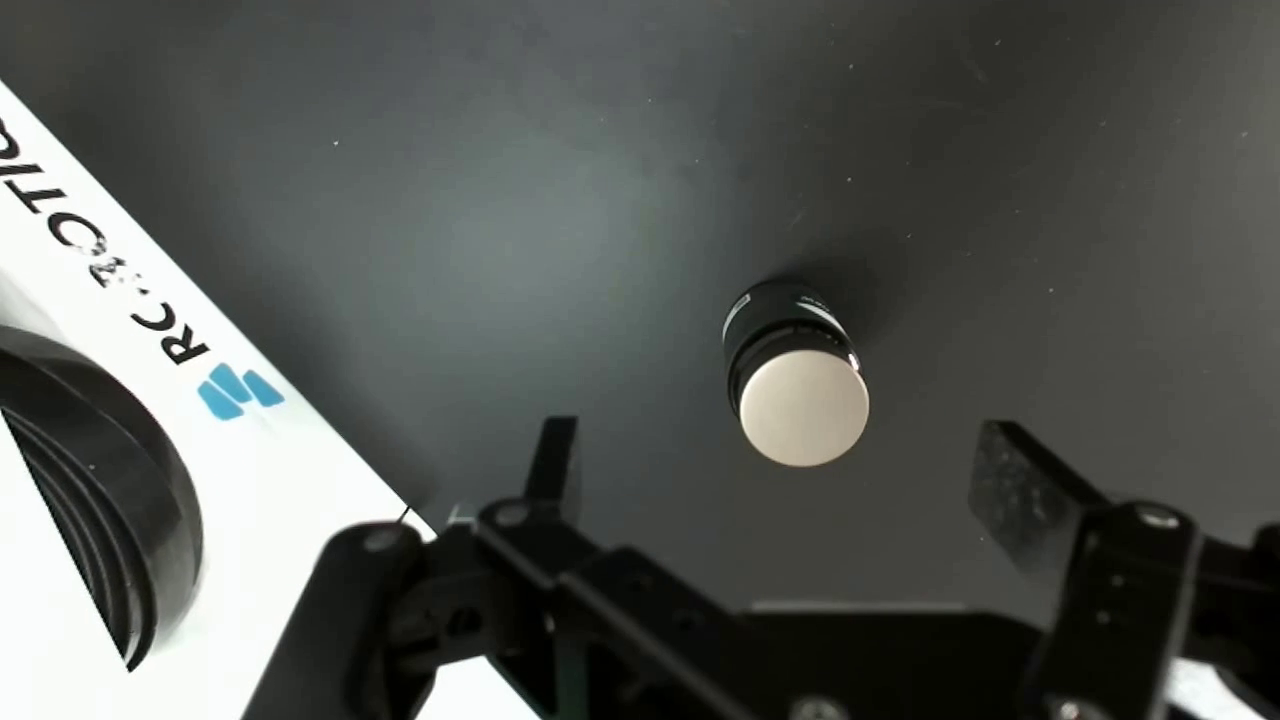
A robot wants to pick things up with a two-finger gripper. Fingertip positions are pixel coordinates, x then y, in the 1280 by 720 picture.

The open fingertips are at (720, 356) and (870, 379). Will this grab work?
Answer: Yes

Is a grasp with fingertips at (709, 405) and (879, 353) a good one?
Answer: Yes

